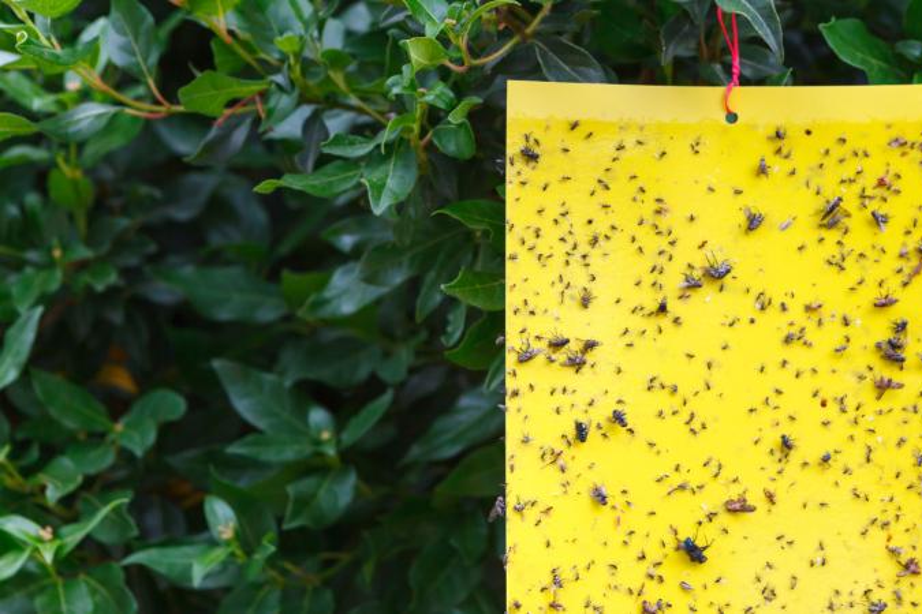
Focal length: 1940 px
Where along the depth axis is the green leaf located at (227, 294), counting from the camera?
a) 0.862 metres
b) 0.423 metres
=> a
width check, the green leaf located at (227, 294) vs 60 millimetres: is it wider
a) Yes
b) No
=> b
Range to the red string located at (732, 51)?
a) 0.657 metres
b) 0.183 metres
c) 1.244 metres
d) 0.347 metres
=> a
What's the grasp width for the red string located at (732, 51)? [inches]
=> 0.1 inches.
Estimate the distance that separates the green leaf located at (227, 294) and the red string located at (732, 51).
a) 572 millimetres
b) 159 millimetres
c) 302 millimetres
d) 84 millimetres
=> c
